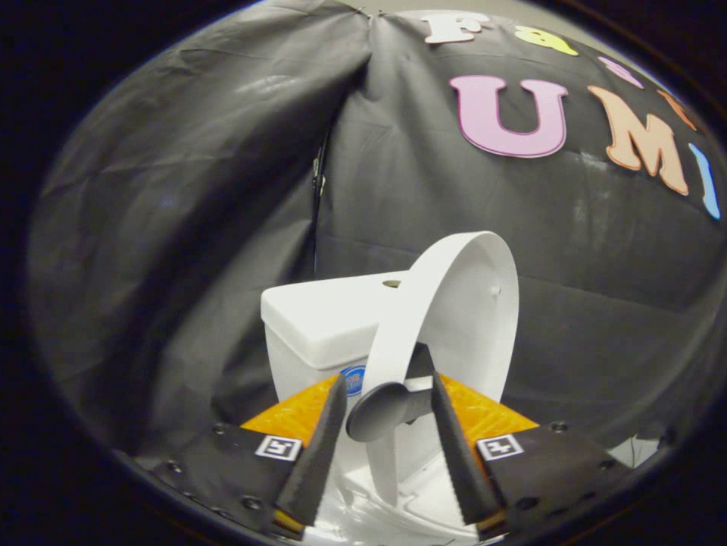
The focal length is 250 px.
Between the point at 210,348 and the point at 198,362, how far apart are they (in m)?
0.05

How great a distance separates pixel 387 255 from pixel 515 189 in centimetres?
37.6

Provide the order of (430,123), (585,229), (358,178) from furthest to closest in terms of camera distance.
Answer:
(358,178) > (430,123) > (585,229)

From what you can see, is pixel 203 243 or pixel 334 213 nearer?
pixel 203 243

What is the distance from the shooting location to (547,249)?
455 millimetres

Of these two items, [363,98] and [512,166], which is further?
[363,98]

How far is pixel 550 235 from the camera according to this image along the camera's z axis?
442mm

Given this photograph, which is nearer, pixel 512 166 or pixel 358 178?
pixel 512 166

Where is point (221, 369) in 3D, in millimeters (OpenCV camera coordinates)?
(-323, 236, 445)

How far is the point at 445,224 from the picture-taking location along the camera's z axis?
562mm

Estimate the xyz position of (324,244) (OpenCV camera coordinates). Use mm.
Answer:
(-117, -97, 731)

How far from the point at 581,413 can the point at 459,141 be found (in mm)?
982

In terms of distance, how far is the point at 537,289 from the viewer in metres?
0.49

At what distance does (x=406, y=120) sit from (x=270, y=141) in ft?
1.16

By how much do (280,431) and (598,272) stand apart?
26.29 inches

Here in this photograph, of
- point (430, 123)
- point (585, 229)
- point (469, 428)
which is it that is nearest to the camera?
point (469, 428)

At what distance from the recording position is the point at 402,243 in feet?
2.03

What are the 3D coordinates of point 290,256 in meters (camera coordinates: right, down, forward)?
(-0.192, -0.049, 0.630)

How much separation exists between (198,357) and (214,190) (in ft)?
1.28

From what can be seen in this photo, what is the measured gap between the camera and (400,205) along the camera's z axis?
23.72 inches

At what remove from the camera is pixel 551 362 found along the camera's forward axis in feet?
1.56

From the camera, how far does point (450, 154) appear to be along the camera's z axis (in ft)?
1.70

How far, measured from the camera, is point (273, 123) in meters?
0.45
